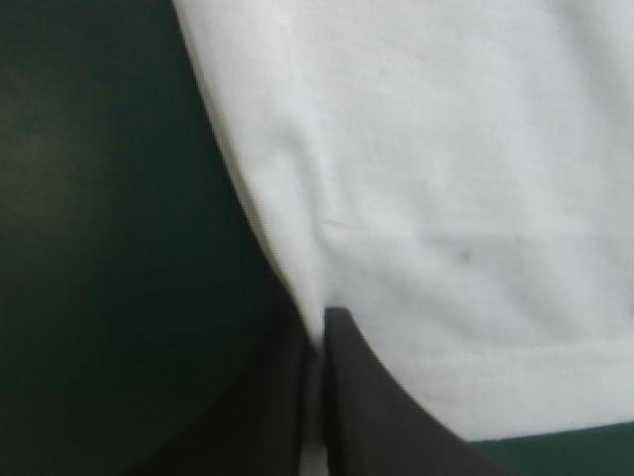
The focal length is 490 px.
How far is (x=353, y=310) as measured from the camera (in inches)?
4.50

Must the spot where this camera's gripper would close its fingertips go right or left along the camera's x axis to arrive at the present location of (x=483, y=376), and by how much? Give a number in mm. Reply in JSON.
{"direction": "right", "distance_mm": 41}

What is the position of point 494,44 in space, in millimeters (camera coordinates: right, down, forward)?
(40, -38, 109)

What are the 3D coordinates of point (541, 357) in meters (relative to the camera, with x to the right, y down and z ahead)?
(0.057, 0.036, 0.123)

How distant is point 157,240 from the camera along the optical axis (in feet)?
0.347

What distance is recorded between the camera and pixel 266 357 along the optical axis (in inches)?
3.60

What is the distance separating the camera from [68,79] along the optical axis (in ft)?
0.313

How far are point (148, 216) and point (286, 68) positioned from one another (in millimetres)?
43

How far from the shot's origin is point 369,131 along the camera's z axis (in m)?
0.108

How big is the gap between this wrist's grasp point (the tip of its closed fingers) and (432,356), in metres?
0.028

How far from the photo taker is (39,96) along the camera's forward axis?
96 mm

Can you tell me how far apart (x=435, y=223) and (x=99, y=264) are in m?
0.075

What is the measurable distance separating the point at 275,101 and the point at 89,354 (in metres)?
0.070

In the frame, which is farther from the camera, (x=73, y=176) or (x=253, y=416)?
(x=73, y=176)

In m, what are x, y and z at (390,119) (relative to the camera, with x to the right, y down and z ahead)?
(0.017, -0.021, 0.108)

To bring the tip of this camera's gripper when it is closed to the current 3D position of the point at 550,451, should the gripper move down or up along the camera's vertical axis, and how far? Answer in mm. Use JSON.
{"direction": "down", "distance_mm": 31}

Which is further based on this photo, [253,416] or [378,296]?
[378,296]

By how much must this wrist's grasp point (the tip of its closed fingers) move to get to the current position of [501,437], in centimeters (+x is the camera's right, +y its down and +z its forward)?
(4.6, 2.5, 0.5)

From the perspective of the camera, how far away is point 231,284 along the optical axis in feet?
0.361

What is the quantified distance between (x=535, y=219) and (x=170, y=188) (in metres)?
0.084

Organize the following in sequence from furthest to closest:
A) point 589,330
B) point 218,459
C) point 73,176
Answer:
point 589,330
point 73,176
point 218,459

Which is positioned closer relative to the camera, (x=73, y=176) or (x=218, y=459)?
(x=218, y=459)

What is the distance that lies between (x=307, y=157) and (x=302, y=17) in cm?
2.9

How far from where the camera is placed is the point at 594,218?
0.119 metres

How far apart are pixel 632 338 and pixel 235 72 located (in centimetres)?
11.7

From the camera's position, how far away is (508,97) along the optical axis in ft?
0.367

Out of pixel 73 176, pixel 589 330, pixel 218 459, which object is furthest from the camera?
pixel 589 330
